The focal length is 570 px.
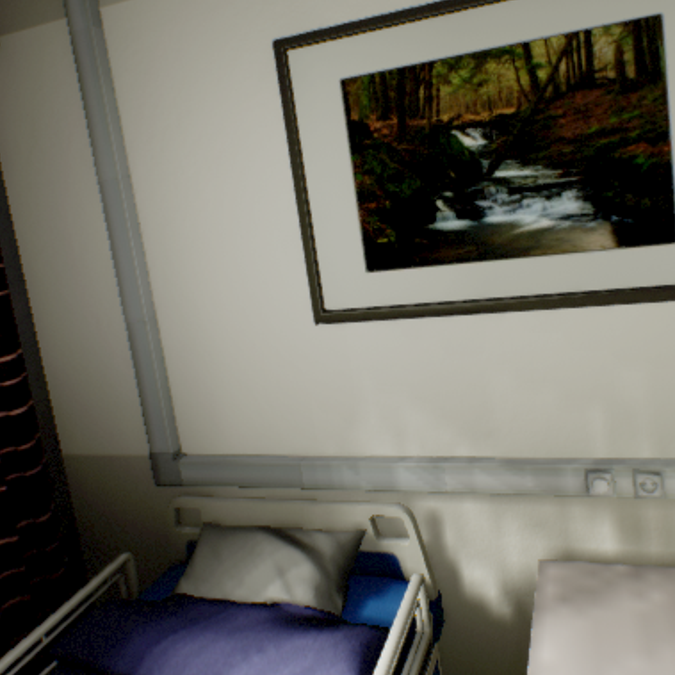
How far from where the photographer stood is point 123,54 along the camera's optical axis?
6.40 feet

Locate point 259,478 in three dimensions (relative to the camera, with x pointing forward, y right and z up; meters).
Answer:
(2.10, -0.26, -0.48)

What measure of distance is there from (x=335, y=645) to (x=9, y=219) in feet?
6.26

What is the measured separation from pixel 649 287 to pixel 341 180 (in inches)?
37.5

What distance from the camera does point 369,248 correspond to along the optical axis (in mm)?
1761

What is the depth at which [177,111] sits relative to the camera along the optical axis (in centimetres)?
192

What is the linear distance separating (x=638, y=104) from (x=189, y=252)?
150 cm

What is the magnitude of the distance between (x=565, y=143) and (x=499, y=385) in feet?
2.41

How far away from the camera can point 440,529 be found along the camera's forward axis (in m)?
1.92

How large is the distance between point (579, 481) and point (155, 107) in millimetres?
1812

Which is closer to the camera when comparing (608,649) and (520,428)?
(608,649)

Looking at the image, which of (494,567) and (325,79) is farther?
(494,567)

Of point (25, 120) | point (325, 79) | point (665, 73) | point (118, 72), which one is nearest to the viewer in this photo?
point (665, 73)

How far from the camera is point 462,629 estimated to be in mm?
1981

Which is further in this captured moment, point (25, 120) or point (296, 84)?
point (25, 120)

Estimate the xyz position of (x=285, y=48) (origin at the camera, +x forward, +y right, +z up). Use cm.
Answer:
(169, -15, 89)

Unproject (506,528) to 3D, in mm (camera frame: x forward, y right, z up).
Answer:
(1822, 545, -595)

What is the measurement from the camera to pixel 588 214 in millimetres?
1473

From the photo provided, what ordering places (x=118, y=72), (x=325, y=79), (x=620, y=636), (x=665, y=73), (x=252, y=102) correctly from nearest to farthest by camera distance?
(x=665, y=73) < (x=620, y=636) < (x=325, y=79) < (x=252, y=102) < (x=118, y=72)

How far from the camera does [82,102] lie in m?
2.07

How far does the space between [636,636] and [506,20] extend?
5.33 feet

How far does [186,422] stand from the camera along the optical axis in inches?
88.0

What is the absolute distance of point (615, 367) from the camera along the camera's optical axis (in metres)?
1.56
